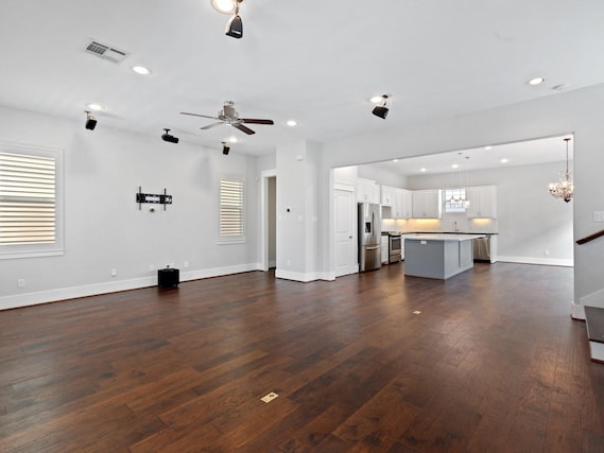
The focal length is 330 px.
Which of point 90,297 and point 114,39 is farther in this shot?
point 90,297

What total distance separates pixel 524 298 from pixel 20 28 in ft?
23.1

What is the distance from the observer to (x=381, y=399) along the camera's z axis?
2267 millimetres

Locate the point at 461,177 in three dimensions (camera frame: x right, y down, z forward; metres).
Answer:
(5.32, -1.63, 10.69)

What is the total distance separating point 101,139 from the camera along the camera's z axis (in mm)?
5807

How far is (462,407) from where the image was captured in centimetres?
214

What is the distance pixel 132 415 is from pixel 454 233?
10429mm

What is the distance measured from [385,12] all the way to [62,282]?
594 centimetres

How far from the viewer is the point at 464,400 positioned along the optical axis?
2.22 meters

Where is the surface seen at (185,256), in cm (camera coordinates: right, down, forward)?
(-244, 62, 695)

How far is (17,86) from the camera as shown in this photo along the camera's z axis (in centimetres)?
419

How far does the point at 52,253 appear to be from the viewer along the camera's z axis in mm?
5288

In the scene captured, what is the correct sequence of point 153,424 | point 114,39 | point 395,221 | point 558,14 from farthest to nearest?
point 395,221 > point 114,39 > point 558,14 > point 153,424

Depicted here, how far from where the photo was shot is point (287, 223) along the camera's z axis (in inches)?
282

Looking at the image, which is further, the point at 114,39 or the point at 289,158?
the point at 289,158

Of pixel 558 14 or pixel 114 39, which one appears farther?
pixel 114 39

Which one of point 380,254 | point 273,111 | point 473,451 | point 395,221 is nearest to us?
point 473,451

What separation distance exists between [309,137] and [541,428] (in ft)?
18.5

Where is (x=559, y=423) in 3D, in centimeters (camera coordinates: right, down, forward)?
(158, 121, 195)

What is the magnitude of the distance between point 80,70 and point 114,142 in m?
2.37

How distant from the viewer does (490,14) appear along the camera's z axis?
2635 mm

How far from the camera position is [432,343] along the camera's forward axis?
3.26 metres

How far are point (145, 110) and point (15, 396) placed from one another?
398 centimetres
